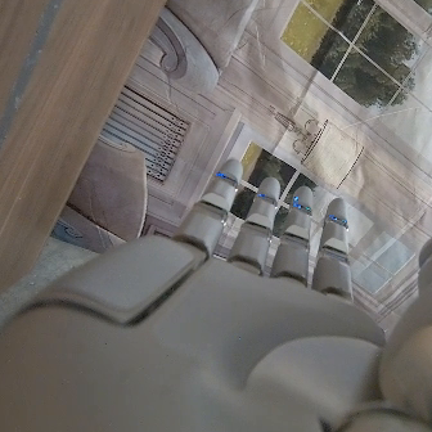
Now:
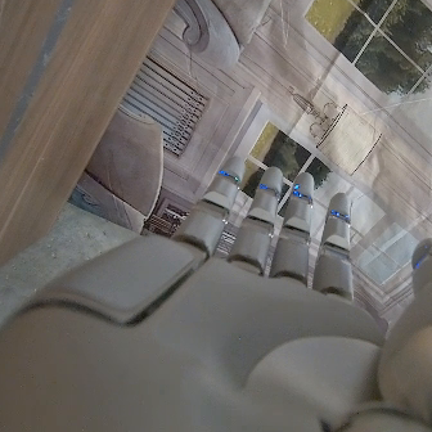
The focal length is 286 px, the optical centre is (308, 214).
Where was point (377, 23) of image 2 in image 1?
[351, 40]
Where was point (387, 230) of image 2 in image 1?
[377, 240]
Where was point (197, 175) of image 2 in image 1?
[182, 199]
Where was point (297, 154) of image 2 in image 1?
[282, 172]
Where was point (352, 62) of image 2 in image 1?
[330, 78]
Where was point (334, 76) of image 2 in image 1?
[313, 93]
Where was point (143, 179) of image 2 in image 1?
[127, 207]
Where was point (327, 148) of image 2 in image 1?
[311, 163]
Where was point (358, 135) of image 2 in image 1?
[340, 149]
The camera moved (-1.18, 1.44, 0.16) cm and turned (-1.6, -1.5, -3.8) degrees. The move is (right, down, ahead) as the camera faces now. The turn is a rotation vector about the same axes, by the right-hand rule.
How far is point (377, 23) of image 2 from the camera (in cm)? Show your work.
Same point in image 1: (351, 40)
Lens distortion: small, but non-square pixels can throw off triangulation
Depth by eye ≈ 56.2 cm
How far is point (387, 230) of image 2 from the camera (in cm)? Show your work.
Same point in image 1: (377, 240)
Lens distortion: small
With the camera's turn undone = (377, 240) rotated by (1.6, 1.5, 3.8) degrees = (383, 237)
Shift in y = 237 − 230 = 7 px, too small to triangulate
Depth by eye ≈ 75.0 cm
